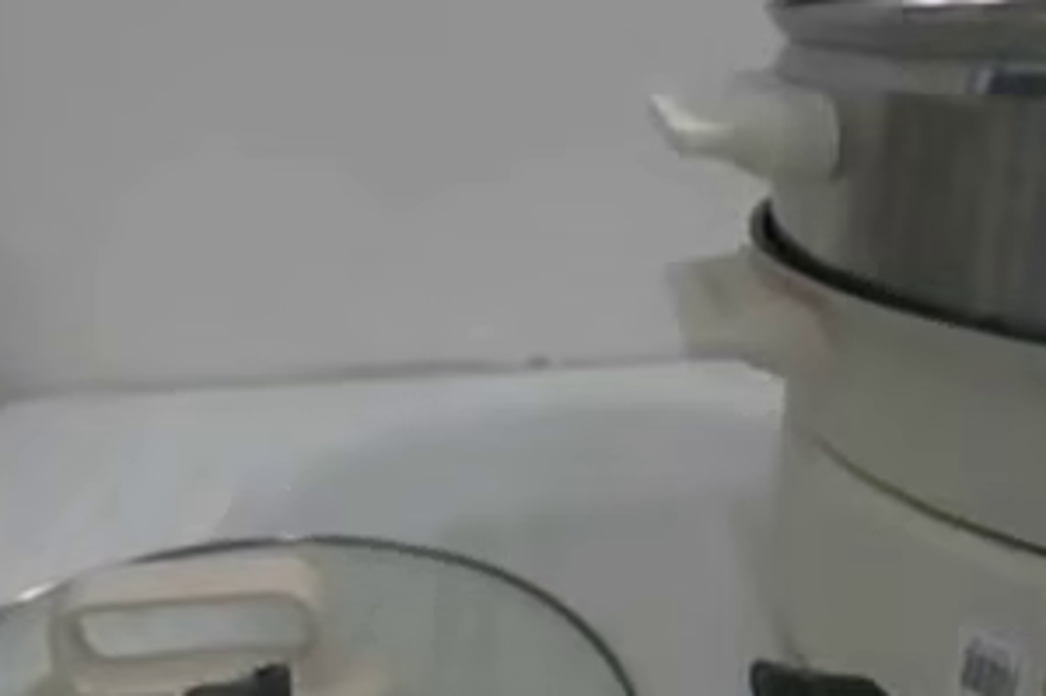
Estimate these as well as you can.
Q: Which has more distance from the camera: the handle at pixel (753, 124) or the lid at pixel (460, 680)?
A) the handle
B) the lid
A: B) the lid
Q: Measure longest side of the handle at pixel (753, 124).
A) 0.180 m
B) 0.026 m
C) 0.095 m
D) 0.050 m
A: D) 0.050 m
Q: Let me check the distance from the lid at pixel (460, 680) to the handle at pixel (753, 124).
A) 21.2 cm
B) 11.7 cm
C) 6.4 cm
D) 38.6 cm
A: A) 21.2 cm
